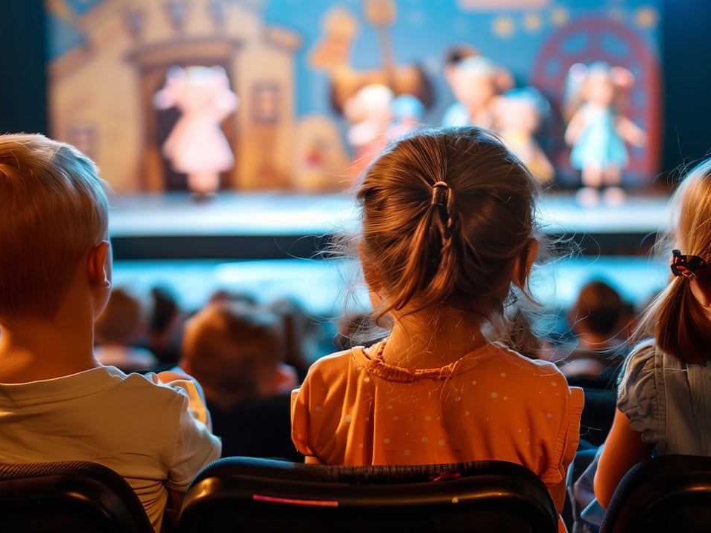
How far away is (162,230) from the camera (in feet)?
16.8

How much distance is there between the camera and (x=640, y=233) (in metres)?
4.68

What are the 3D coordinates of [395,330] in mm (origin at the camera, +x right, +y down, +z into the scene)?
(55, 89, 1106)

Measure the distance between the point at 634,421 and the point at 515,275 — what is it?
255 millimetres

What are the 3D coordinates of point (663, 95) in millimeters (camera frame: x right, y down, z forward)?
(1927, -1067, 4924)

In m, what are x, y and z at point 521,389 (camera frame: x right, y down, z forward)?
(0.22, 0.16, 1.04)

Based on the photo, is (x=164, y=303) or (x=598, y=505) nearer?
(x=598, y=505)

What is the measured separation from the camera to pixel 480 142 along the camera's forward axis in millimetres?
1096

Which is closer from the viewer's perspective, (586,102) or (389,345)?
(389,345)

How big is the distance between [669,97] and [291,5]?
2.46 m

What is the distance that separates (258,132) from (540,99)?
1.83m

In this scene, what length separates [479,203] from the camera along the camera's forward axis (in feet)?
3.40

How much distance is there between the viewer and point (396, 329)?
1103mm

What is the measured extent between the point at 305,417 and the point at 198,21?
15.0ft

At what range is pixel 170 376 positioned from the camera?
1.25 metres

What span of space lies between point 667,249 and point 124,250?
14.4ft

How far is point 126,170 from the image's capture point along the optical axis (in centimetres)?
535

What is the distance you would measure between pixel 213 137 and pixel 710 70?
10.4 ft

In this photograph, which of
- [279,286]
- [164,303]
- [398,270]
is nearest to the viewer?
[398,270]

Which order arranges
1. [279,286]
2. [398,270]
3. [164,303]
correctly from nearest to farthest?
[398,270], [164,303], [279,286]

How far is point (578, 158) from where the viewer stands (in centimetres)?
503

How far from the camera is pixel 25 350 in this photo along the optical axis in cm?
110

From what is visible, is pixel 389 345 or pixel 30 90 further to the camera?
pixel 30 90
